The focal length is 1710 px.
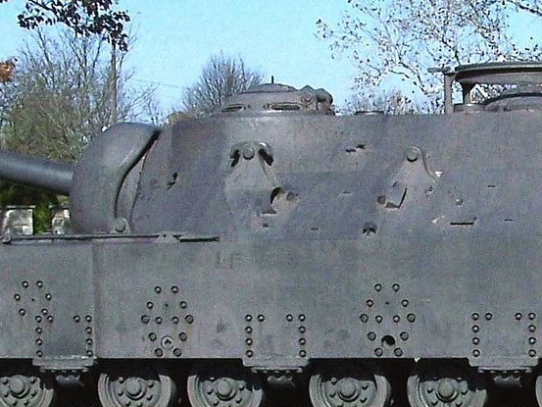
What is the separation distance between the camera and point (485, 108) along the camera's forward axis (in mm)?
13259

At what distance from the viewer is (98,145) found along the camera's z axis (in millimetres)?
14242

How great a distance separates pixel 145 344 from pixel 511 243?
2814mm

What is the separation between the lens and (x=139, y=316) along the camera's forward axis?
1270cm

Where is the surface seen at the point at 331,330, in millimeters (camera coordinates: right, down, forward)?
(438, 919, 12331)

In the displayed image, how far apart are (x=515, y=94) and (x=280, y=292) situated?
8.97ft

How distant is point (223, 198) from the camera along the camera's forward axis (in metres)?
13.1

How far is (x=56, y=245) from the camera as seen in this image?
42.3 ft

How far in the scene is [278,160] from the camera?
43.8ft

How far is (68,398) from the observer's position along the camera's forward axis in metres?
13.7

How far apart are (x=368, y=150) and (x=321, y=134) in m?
0.42

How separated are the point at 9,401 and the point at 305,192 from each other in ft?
9.38

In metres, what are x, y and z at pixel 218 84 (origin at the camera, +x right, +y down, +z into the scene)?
(-2.18, -4.89, 70.42)

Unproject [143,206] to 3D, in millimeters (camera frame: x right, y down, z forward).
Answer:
(-1023, 24, 13713)

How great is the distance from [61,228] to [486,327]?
16.2 ft

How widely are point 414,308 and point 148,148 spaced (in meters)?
3.10

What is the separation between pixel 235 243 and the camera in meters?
12.5

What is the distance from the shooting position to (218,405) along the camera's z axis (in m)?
12.9
